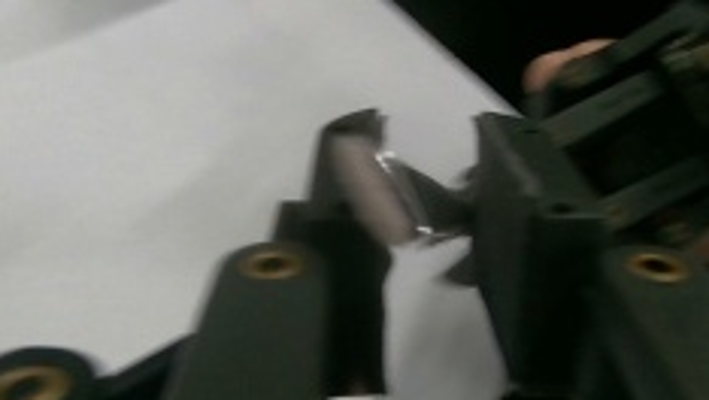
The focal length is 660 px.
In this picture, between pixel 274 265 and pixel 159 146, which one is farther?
pixel 159 146

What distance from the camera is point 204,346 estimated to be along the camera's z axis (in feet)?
0.20

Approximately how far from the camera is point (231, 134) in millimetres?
325

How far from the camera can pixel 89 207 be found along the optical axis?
9.93 inches

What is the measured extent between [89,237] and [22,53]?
0.09 m

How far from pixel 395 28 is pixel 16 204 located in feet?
1.15

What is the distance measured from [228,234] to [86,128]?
7.1 cm

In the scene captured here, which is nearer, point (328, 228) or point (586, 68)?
point (328, 228)

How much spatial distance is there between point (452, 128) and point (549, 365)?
397mm

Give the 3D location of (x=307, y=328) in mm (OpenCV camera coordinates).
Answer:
(-4, 13, 64)

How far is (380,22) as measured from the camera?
514mm

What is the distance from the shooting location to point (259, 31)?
0.40 metres

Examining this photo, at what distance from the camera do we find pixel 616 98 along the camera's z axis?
0.20 m

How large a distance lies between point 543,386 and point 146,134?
9.58 inches

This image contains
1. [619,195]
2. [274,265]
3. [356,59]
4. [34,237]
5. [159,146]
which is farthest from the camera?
[356,59]

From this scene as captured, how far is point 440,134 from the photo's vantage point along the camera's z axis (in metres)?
0.45

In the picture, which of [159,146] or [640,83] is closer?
[640,83]

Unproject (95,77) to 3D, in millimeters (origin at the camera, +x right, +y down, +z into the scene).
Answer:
(-113, -53, 297)

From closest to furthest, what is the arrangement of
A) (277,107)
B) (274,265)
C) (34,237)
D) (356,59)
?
(274,265) < (34,237) < (277,107) < (356,59)

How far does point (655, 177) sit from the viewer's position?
19.8 cm

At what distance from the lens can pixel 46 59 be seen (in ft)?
0.94

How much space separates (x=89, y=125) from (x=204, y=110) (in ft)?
0.20

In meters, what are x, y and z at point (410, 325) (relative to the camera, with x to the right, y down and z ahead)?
(0.027, 0.061, 0.314)
